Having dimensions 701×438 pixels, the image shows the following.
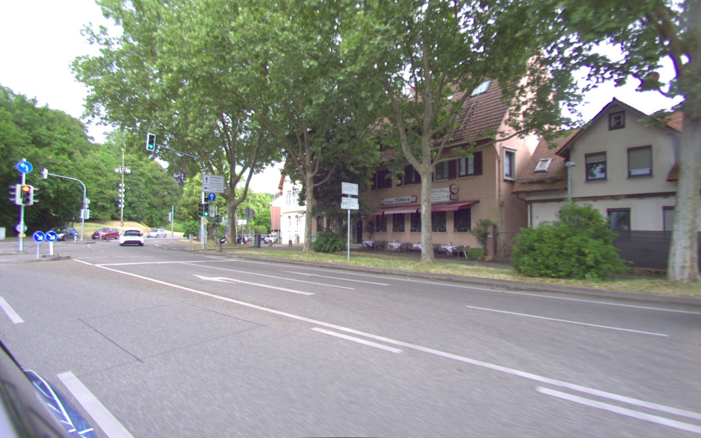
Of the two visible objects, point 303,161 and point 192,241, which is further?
point 192,241

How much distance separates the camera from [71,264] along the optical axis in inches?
562

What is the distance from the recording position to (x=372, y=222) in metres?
28.0

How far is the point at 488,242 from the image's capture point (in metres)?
20.2

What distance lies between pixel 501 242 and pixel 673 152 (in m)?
8.05

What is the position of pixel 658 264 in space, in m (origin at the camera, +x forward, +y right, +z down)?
(14.14, 12.17, 1.76)

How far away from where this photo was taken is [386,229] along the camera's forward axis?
26.7 meters

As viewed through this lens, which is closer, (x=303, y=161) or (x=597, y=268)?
(x=597, y=268)

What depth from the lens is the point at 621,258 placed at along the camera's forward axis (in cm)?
1081

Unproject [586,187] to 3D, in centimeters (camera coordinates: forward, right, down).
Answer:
(1719, 1140, -138)

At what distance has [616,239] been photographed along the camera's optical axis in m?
11.2

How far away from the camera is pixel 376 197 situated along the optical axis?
27.7 meters

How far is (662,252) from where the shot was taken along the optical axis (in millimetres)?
14079

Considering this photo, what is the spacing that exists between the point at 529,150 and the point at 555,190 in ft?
20.5

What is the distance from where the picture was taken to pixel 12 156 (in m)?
38.9

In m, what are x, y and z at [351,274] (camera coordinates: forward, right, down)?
(12.98, 0.22, 1.97)

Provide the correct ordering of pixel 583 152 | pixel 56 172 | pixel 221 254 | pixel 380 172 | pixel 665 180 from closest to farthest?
1. pixel 665 180
2. pixel 583 152
3. pixel 221 254
4. pixel 380 172
5. pixel 56 172

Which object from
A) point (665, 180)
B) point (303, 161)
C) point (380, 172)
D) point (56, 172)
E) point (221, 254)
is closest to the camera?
point (665, 180)

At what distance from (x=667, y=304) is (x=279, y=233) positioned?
168ft

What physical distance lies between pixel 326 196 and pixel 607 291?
1795 centimetres

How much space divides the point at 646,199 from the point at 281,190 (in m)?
45.9

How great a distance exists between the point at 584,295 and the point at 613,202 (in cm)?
981

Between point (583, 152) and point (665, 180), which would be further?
point (583, 152)
